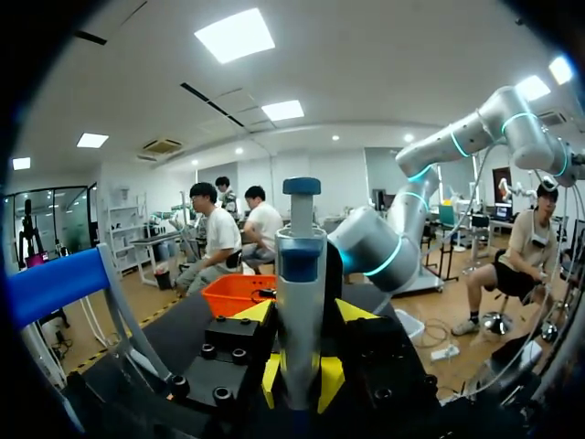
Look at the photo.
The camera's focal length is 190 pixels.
**Is point (421,308) further away from the camera than point (233,133)?
[1] Yes
[2] No**
2

**Tell me the distance from the viewpoint to point (379,168).
[1] 4.99 m
[2] 2.62 m**
1

**For my depth test, please say which of point (224,150) and point (217,309) is the farther object.
[1] point (224,150)
[2] point (217,309)**
1

